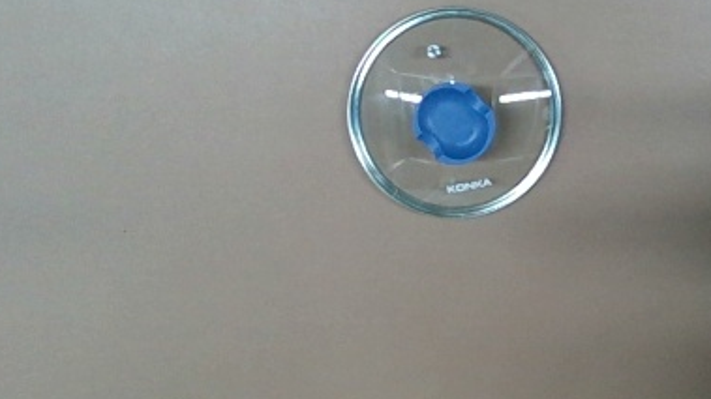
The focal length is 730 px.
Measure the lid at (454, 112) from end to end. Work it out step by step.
Actual size ≈ 17.3 cm
Endpoints: (347, 112), (559, 112)
Size in pixels = 559 - 347 = 212 px
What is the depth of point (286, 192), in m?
0.611
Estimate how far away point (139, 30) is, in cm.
58.4
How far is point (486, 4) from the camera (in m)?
0.581
